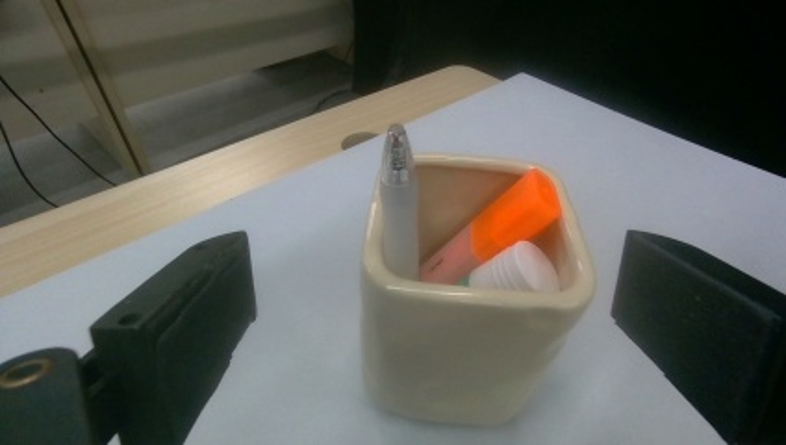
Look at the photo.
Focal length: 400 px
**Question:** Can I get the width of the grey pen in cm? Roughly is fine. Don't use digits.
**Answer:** one centimetre

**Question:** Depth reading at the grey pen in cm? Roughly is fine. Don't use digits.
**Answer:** eleven centimetres

